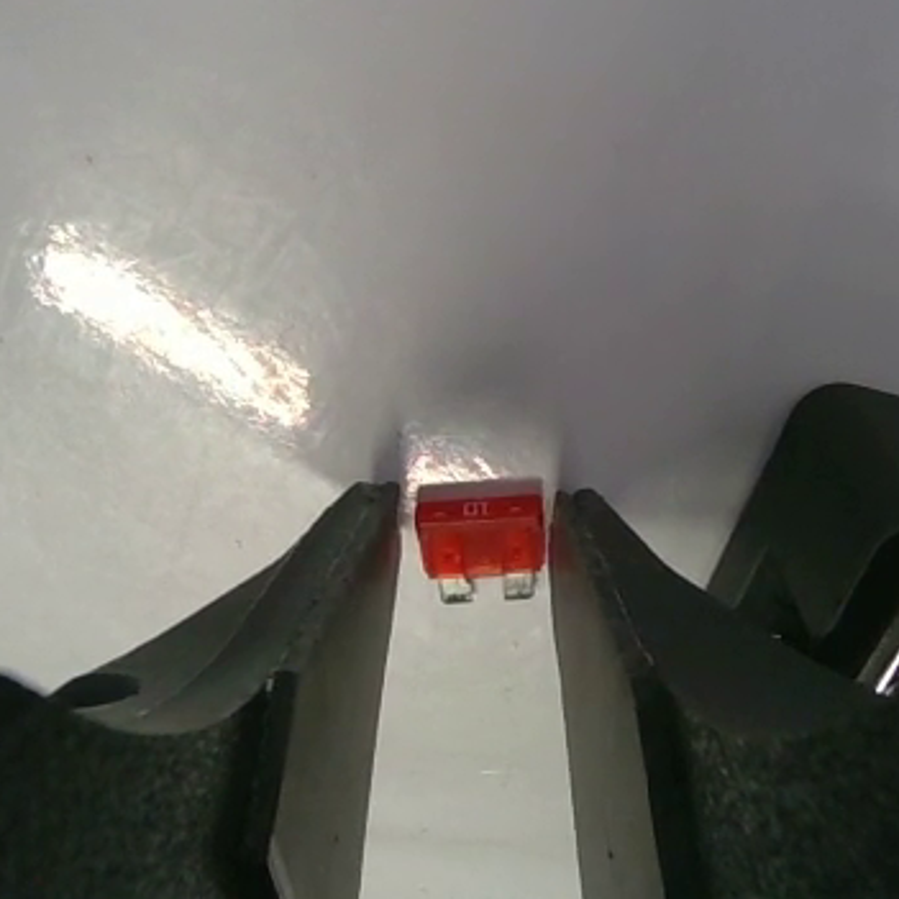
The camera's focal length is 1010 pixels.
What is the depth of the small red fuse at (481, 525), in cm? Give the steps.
Real span ~ 1.4 cm
Edges: (479, 483), (484, 577)
Span in the image = sqrt((484 - 479)**2 + (577 - 483)**2) = 94 px
Distance from the camera = focal length * real span / span in the image = 1010 * 1.4 / 94 = 15.0 cm
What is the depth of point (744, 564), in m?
0.147
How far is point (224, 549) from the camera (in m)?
0.155
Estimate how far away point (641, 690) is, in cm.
7.4
